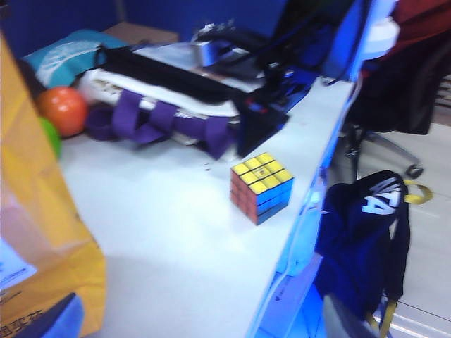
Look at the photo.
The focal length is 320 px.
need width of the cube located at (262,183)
8.3 centimetres.

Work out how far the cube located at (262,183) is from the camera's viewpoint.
38.0 centimetres.

